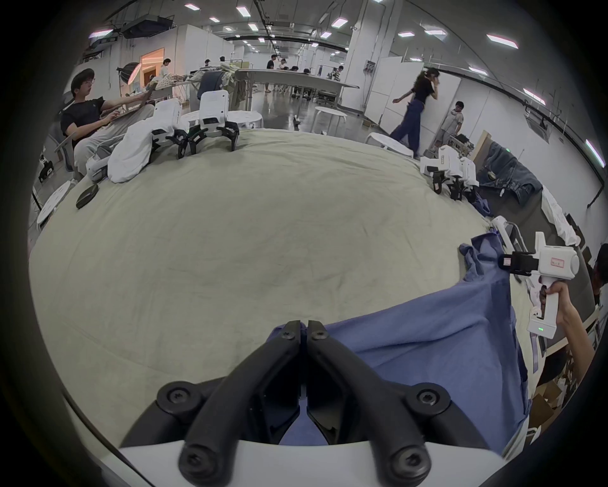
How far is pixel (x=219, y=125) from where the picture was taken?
16.4 in

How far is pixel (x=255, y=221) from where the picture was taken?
11.2 in

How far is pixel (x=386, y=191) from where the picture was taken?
17.1 in

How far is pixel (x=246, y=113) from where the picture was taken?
33.9 in

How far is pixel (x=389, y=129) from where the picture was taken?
118.0 in

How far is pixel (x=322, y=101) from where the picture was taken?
179.9 in

